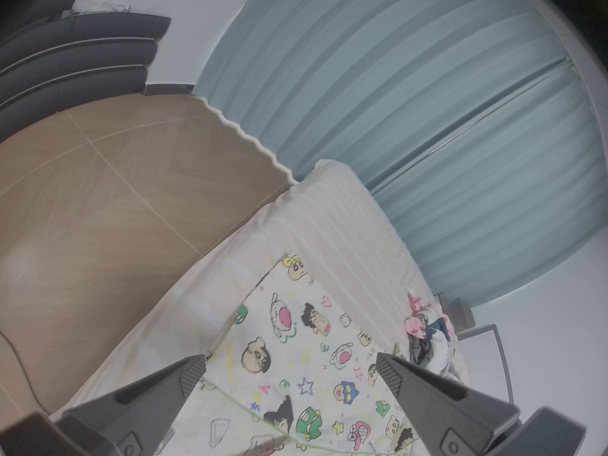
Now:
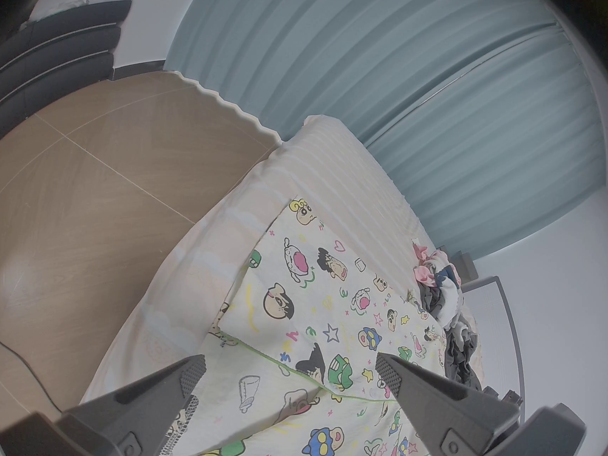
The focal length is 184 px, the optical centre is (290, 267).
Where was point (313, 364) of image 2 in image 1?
[280, 415]
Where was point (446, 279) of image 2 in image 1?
[437, 332]
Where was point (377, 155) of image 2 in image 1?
[383, 202]
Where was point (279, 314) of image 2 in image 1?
[255, 368]
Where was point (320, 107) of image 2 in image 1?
[334, 151]
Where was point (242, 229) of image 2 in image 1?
[235, 282]
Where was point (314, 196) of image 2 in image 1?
[309, 249]
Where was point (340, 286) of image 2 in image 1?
[321, 341]
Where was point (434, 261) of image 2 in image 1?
[427, 313]
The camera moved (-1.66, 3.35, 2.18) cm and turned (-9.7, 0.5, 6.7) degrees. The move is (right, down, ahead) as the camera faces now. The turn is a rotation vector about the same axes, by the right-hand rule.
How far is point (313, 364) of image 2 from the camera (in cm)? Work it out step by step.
Match in image 1: (280, 415)
Lens distortion: too large to triangulate
Depth ≈ 17.8 cm
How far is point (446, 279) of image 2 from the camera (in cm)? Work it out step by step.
Match in image 1: (437, 332)
Lens distortion: too large to triangulate
Depth ≈ 50.0 cm
